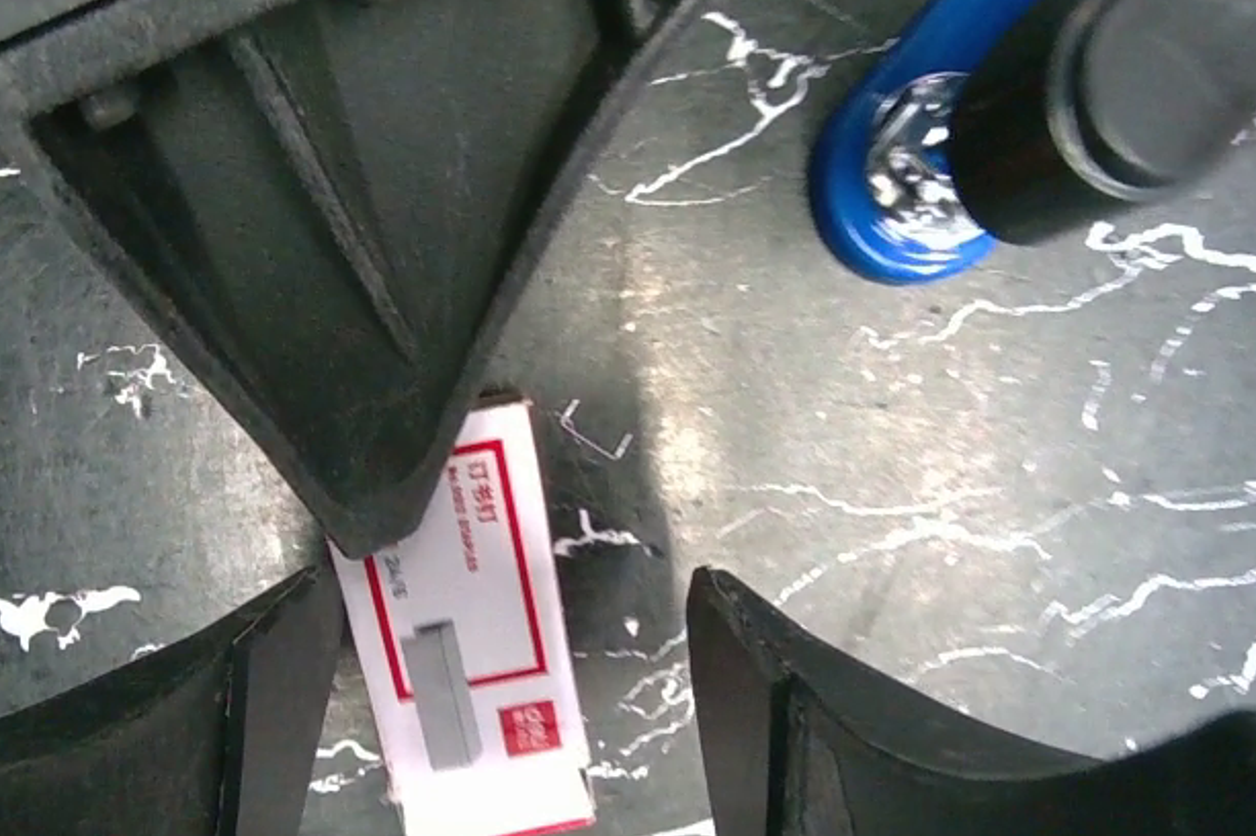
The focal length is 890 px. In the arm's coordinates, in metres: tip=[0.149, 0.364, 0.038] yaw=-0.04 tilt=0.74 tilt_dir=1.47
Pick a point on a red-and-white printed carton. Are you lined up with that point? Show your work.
Red-and-white printed carton: pixel (453, 595)
Spot straight below the gripper: (507, 578)
Offset right in the picture ≈ -0.009 m
Offset up in the picture ≈ -0.002 m
Picture right, in the arm's axes = (cos(yaw), sin(yaw)) = (cos(-0.04), sin(-0.04)) = (0.999, -0.040)
Picture up, in the arm's axes = (-sin(yaw), cos(yaw)) = (0.040, 0.999)
Move = offset right · picture right + offset up · picture up = -0.009 · (0.999, -0.040) + (-0.002) · (0.040, 0.999) = (-0.009, -0.002) m
New position = tip + move = (0.149, 0.364) + (-0.009, -0.002) = (0.140, 0.362) m
Distance to move = √((-0.009)² + (-0.002)²) = 0.009 m
Lined up (within 0.02 m)? 0.009 < 0.02, so yes
